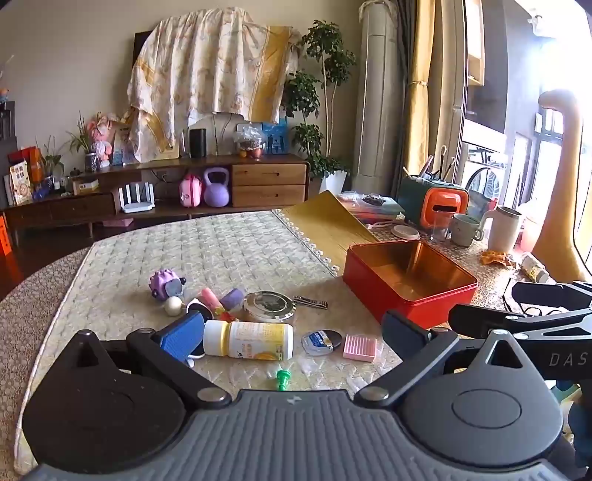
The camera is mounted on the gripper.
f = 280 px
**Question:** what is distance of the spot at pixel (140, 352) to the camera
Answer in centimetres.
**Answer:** About 7 centimetres from the camera.

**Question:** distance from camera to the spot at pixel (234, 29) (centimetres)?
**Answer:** Around 148 centimetres.

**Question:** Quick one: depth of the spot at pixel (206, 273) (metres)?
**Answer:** 0.50 metres from the camera.

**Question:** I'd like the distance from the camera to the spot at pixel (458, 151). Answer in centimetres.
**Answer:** 156 centimetres.

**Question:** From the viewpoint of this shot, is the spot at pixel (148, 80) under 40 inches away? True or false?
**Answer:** false

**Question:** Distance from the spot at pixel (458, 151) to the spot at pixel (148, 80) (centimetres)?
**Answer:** Roughly 218 centimetres in a straight line.

